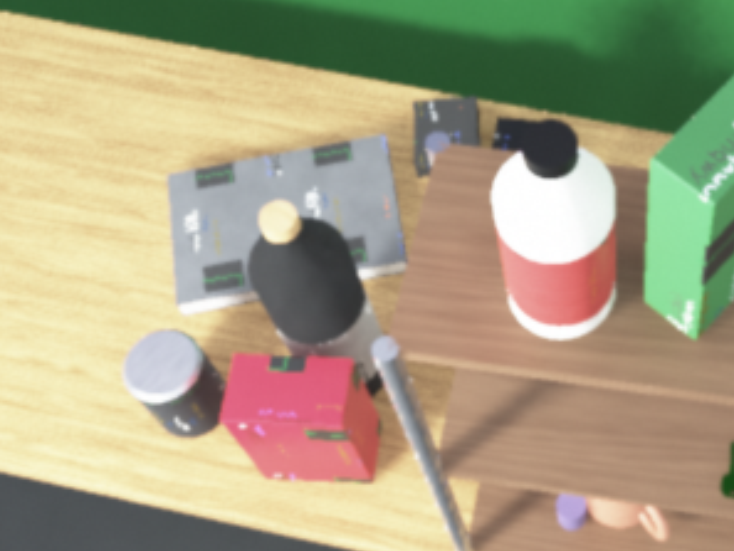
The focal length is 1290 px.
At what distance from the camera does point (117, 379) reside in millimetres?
1387

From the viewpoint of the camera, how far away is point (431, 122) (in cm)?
143.3

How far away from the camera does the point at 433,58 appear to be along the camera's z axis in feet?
5.557

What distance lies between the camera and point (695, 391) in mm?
762

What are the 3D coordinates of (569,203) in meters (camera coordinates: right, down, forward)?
(0.106, -0.038, 0.675)

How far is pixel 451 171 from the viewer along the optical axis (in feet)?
2.825

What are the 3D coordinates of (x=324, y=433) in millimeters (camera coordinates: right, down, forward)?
(-35, 139, 1164)

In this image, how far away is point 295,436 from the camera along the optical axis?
1.179 meters

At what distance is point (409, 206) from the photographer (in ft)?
4.667

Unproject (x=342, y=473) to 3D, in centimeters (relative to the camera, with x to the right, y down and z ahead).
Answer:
(-2.2, 18.8, 126.3)

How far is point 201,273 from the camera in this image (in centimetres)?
140.0

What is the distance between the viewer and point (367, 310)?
121.4cm
